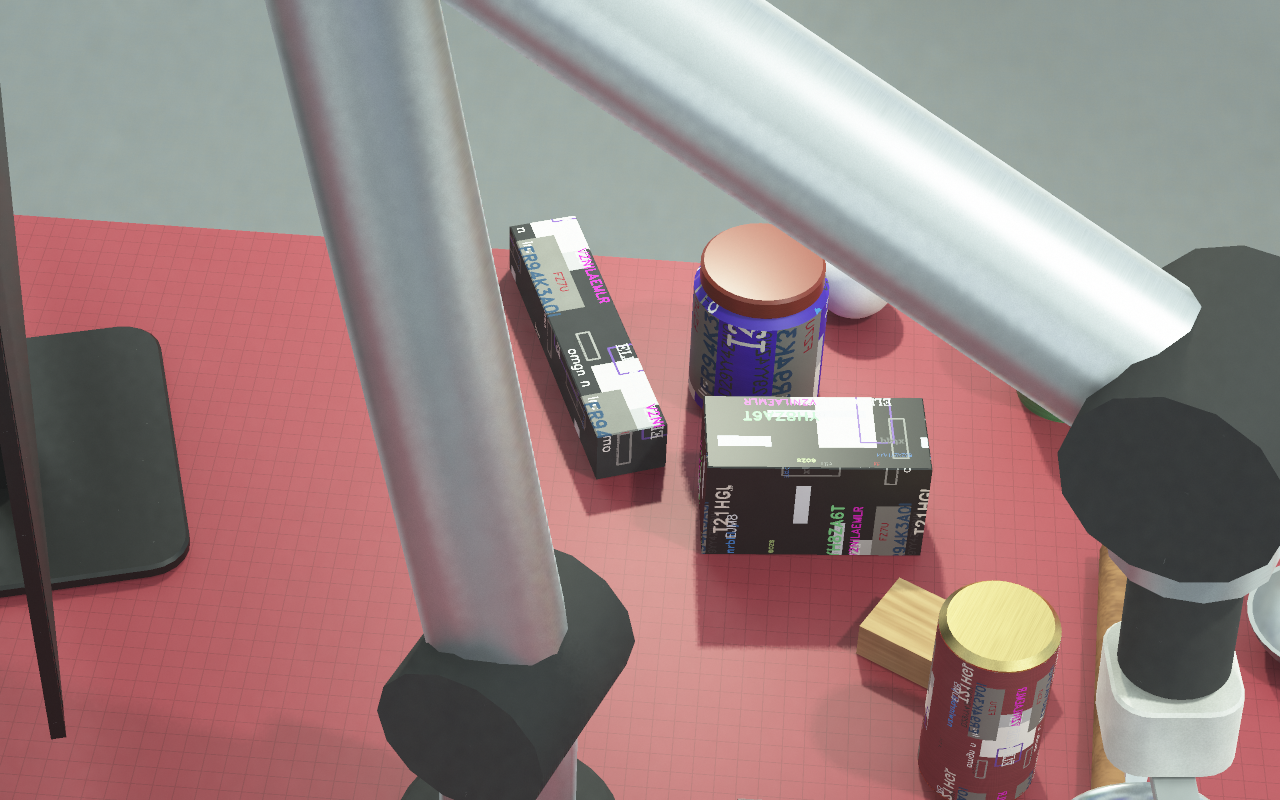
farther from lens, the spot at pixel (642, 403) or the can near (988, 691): spot at pixel (642, 403)
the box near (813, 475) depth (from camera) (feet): 5.4
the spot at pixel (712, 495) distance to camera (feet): 5.5
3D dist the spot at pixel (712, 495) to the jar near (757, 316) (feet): 0.4
